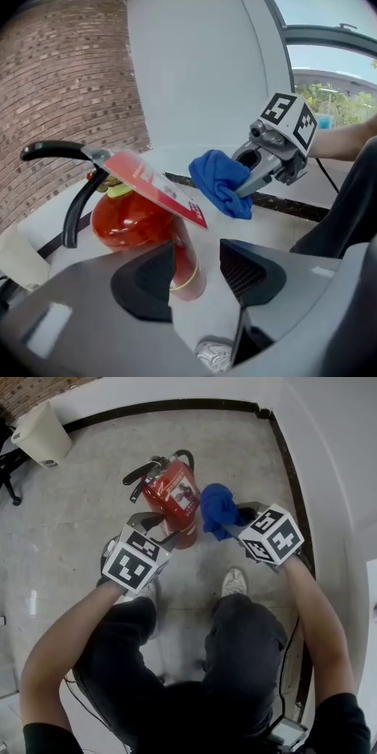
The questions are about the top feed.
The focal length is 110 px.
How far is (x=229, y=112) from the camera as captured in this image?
1.532 feet

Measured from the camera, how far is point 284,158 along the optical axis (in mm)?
120

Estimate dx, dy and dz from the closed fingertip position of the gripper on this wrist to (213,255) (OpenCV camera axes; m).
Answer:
(0.085, 0.233, 0.314)

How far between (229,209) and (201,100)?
64.8 centimetres

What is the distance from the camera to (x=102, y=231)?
109 millimetres

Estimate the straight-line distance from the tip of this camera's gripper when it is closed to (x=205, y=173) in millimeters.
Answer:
87

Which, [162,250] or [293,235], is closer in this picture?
[162,250]

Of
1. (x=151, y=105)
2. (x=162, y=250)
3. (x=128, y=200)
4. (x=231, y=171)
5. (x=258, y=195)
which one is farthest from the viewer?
(x=151, y=105)

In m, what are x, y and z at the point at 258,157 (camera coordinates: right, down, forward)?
(0.114, -0.050, 0.159)

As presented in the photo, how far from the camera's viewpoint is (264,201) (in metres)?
0.551

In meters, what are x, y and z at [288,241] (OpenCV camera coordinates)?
(0.445, 0.245, 0.359)

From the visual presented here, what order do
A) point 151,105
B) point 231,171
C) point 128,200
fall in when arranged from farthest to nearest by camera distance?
point 151,105 → point 231,171 → point 128,200

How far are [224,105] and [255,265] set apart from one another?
64.0cm

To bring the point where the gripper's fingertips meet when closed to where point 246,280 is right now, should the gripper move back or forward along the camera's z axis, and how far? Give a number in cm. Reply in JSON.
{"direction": "back", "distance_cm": 5.5}

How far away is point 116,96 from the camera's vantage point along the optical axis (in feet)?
2.321

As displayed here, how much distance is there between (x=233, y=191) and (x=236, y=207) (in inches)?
1.13

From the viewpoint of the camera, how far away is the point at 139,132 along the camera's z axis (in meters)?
0.969

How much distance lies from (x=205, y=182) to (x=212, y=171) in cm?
1.9

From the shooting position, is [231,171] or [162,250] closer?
[162,250]

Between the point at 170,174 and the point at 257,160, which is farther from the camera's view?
the point at 170,174

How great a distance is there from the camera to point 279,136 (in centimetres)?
12.3

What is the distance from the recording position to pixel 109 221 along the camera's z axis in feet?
0.367

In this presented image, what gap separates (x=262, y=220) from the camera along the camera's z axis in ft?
1.642

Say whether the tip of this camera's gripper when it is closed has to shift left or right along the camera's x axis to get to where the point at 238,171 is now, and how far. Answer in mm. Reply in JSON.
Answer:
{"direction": "right", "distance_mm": 56}

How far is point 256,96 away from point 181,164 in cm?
69.7

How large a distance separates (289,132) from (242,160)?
103mm

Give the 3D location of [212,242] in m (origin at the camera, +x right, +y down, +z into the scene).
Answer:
(0.108, 0.251, 0.475)
